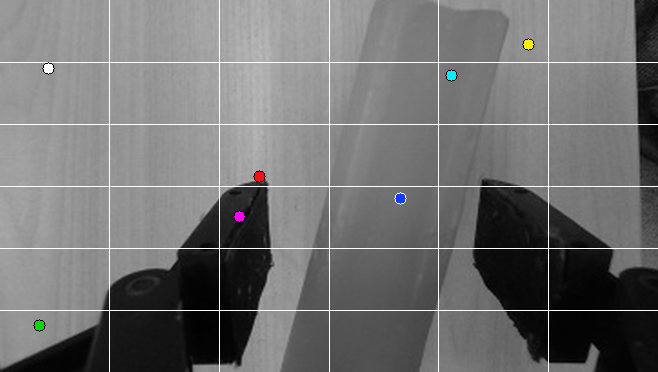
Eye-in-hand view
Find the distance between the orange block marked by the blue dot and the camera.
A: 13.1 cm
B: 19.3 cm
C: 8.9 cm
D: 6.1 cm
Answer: C
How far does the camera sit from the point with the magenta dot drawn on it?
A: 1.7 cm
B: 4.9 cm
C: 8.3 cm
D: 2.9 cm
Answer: C
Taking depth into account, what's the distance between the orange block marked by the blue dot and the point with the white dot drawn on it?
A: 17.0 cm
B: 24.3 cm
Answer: A
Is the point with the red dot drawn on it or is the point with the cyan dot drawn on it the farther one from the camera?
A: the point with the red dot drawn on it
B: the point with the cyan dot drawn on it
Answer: A
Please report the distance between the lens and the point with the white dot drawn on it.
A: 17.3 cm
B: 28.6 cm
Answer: A
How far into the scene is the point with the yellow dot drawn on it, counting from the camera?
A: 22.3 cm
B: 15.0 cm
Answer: B
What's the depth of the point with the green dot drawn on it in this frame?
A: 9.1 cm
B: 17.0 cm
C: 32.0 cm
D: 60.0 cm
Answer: B
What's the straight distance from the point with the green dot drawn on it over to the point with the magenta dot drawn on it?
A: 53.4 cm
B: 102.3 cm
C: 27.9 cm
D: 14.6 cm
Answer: D
